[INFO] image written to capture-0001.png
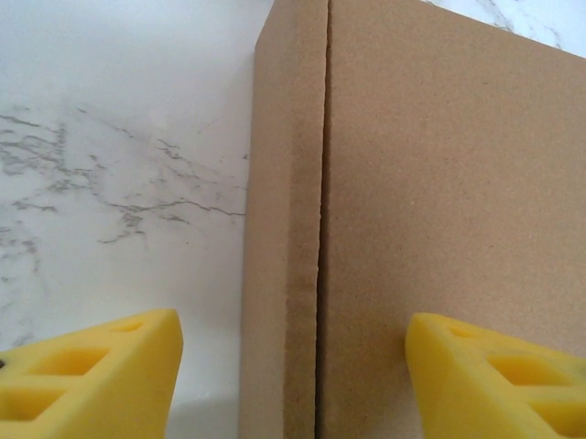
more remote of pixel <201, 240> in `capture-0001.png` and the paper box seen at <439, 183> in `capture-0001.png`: Pixel <201, 240> in `capture-0001.png`
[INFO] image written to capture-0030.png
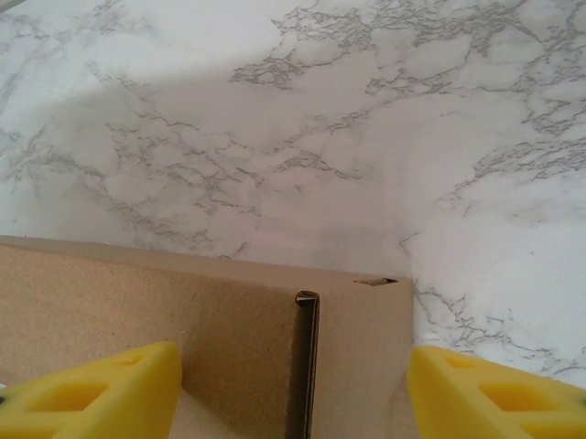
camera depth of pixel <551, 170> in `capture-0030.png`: 19.6 cm
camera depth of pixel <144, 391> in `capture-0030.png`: 7.4 cm
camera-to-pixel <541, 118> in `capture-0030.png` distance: 19.9 cm
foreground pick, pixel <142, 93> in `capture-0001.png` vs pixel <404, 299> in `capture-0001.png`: Pixel <404, 299> in `capture-0001.png`
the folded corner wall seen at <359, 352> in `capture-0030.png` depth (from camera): 11.3 cm
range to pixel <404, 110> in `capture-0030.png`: 23.3 cm
